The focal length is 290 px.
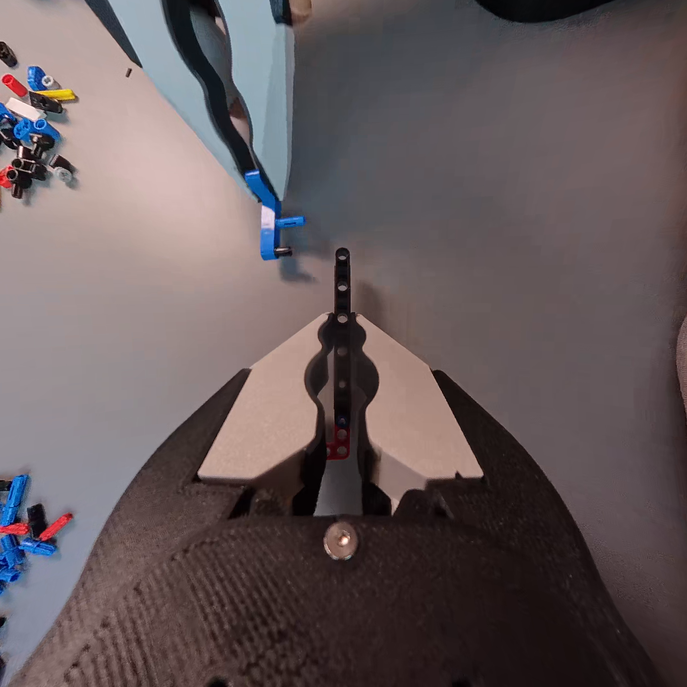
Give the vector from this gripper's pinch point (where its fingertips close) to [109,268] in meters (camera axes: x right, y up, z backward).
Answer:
(-0.137, 0.029, -0.017)

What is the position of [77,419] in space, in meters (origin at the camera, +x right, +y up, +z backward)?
(-0.147, -0.042, -0.159)

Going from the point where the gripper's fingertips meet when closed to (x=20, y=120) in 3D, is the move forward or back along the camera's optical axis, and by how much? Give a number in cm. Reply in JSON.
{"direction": "forward", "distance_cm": 3.1}

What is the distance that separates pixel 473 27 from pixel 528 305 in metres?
0.181

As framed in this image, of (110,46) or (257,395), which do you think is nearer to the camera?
(257,395)

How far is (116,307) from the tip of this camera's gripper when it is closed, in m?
0.132

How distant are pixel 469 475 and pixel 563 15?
28.0 cm

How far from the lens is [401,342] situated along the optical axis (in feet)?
0.523

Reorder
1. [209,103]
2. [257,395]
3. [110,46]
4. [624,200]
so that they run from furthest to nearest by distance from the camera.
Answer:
[110,46] → [624,200] → [209,103] → [257,395]

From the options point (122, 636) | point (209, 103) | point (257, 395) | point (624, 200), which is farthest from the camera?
point (624, 200)

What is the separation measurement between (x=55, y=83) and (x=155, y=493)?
272mm

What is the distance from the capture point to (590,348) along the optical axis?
15.5cm

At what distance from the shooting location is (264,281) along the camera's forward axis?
0.166 m

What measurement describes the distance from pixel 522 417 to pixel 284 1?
0.203 m

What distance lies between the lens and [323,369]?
0.107 metres

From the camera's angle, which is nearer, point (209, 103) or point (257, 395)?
point (257, 395)

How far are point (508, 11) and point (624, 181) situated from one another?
127mm

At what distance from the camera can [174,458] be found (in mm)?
68

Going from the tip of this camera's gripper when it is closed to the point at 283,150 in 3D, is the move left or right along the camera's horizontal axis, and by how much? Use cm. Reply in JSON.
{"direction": "left", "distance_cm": 2.8}

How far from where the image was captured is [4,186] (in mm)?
177

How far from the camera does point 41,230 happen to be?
173 millimetres

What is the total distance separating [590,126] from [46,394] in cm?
35.0

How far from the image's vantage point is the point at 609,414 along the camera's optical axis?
150mm

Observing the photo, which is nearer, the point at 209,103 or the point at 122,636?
the point at 122,636

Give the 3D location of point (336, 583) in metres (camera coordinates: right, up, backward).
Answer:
(-0.001, -0.038, -0.045)

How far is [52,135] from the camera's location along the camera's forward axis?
7.02 inches

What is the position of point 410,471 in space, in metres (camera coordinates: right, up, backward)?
(0.015, -0.029, -0.065)
